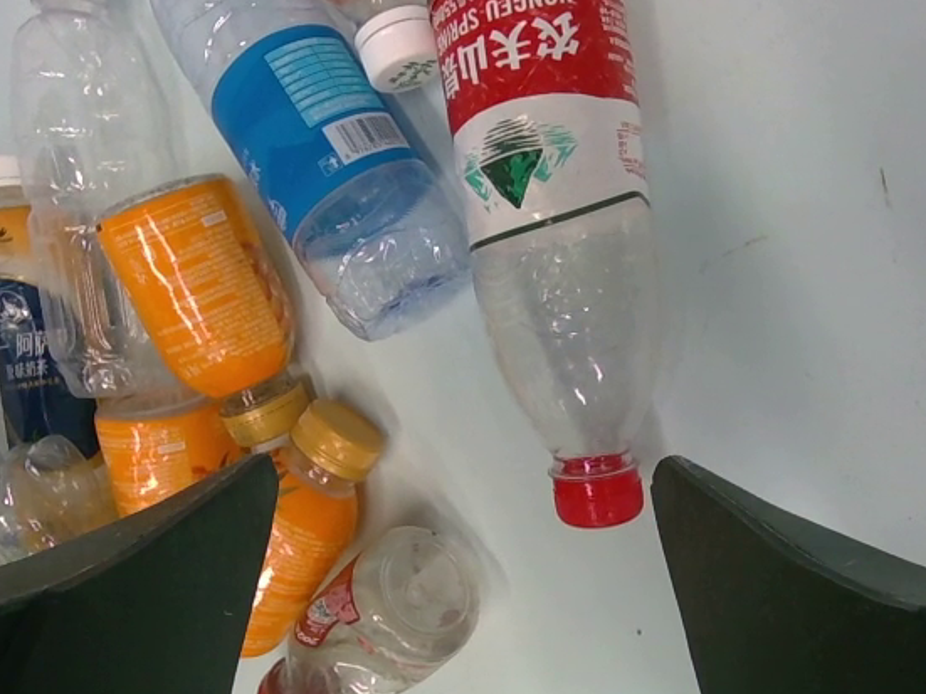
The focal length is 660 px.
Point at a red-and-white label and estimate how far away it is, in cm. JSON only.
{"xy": [541, 113], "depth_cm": 19.2}
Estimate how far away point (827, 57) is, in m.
0.208
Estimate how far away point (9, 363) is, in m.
0.339
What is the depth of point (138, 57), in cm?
32.5
